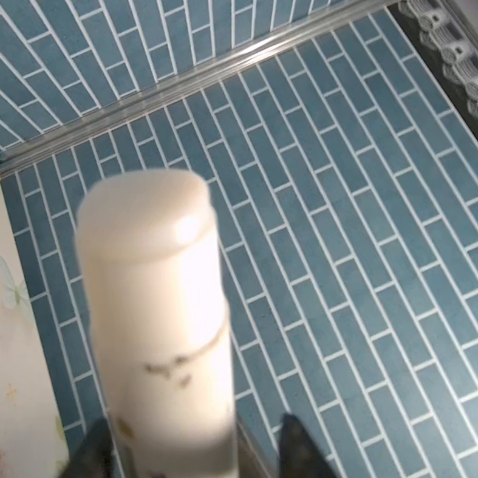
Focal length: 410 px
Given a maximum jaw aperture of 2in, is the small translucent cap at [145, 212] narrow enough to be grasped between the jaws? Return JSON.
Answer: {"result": true}
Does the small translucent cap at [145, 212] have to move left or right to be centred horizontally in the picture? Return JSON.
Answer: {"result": "right"}
